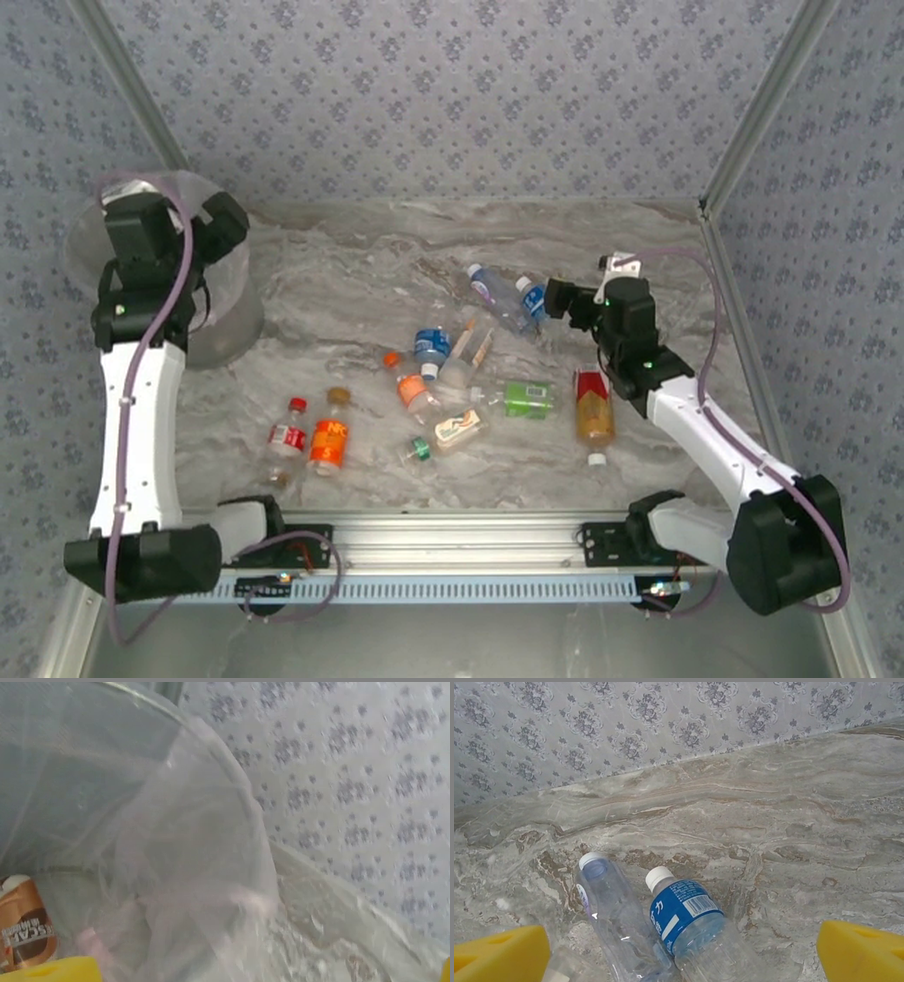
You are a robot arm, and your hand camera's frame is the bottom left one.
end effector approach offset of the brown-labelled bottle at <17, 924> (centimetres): 20.3
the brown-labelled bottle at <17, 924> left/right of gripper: left
